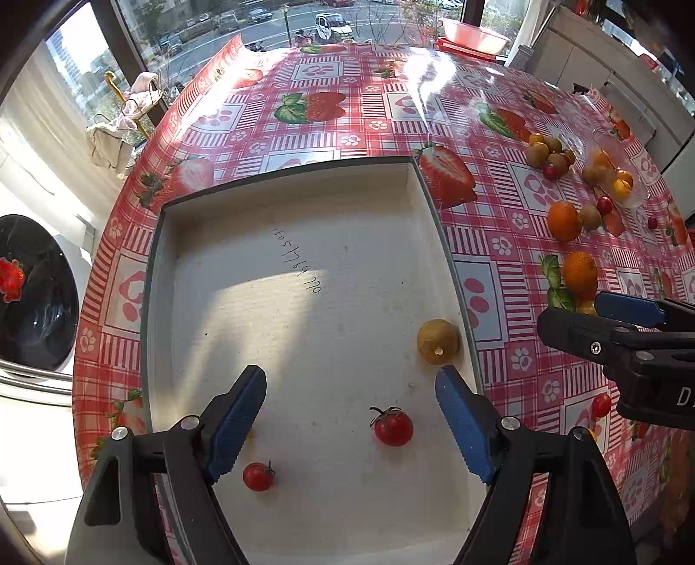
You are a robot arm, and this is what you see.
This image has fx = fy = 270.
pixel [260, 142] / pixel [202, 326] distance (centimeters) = 19.9
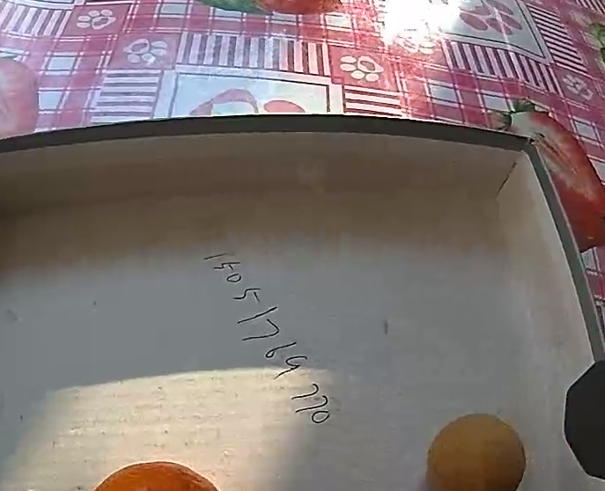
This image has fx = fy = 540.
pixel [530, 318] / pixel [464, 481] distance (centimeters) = 7.0
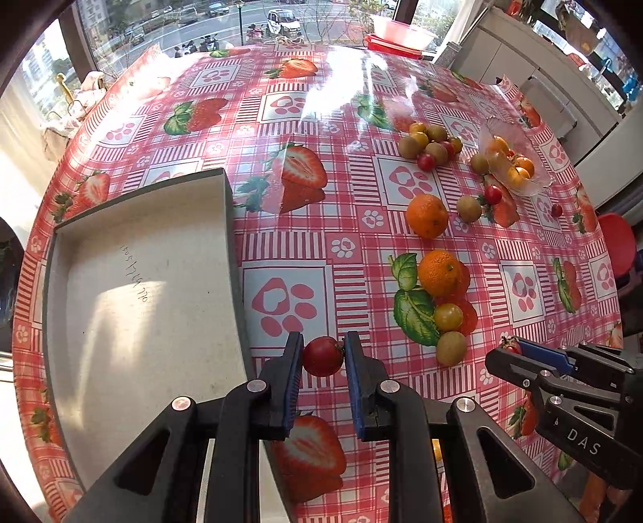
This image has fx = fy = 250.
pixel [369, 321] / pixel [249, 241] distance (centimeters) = 11.6
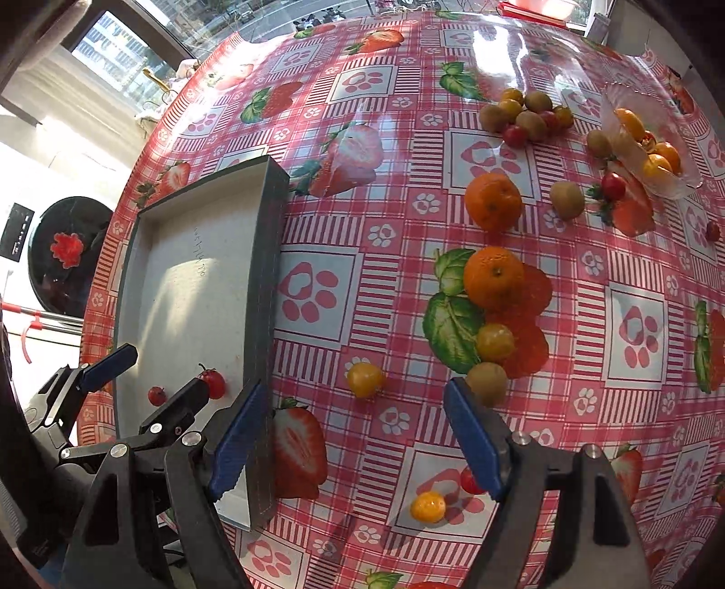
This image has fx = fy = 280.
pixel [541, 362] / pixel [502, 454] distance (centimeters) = 10.8
